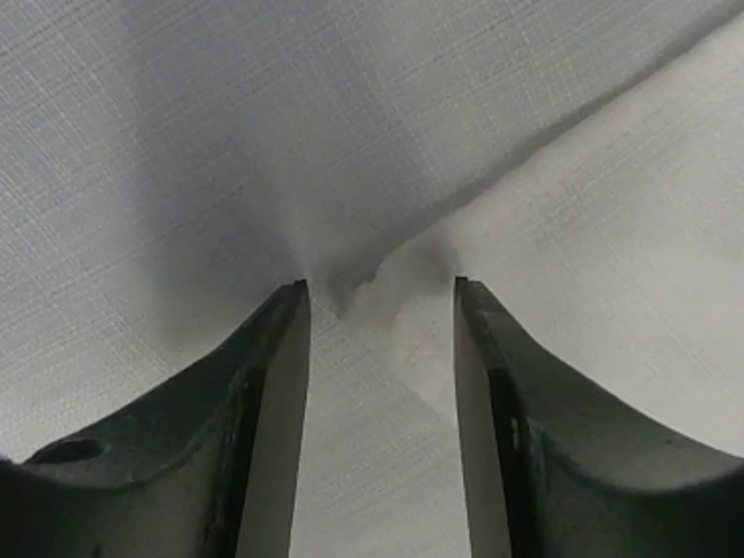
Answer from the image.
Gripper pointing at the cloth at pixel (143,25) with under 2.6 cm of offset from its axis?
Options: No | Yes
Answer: No
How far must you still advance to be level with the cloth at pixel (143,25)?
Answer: 18 mm
